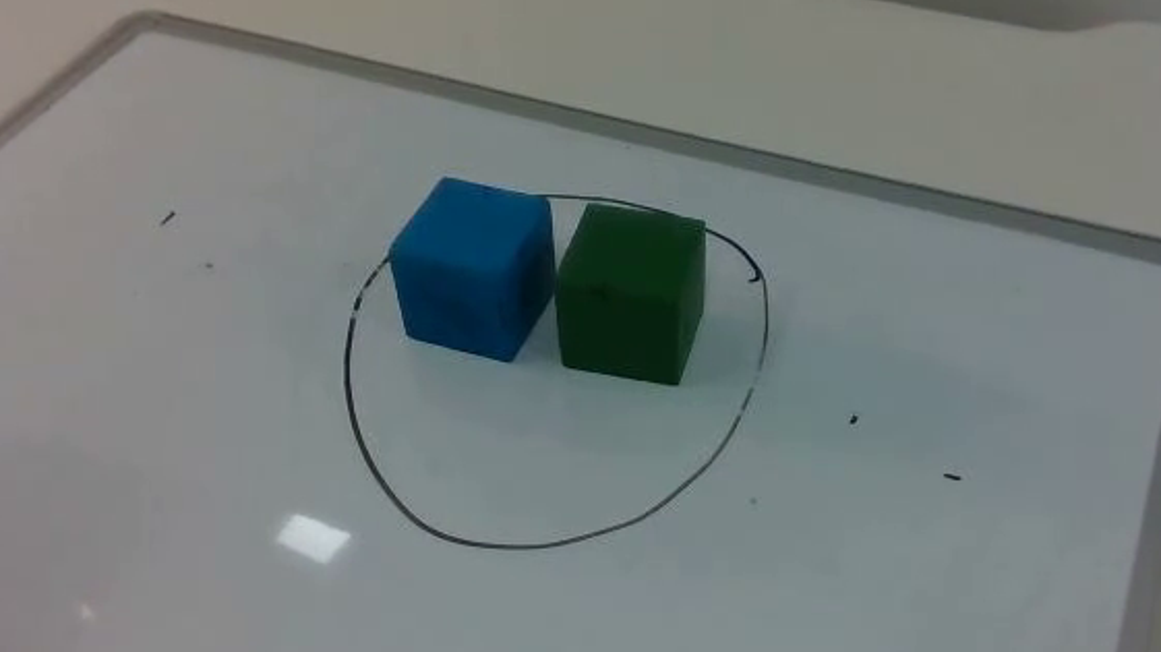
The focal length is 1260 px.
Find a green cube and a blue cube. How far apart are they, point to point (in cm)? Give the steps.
Green cube: pixel (630, 294), depth ~ 47.4 cm
Blue cube: pixel (472, 257), depth ~ 48.7 cm
Difference in the image plane ~ 6.3 cm
Depth difference = 48.7 - 47.4 = 1.3 cm
Straight-line distance = sqrt(difference in the image plane**2 + depth difference**2) = sqrt(6.3**2 + 1.3**2) = 6.4 cm
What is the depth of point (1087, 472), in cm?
47.7
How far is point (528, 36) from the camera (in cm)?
69.0
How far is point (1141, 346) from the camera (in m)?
0.521
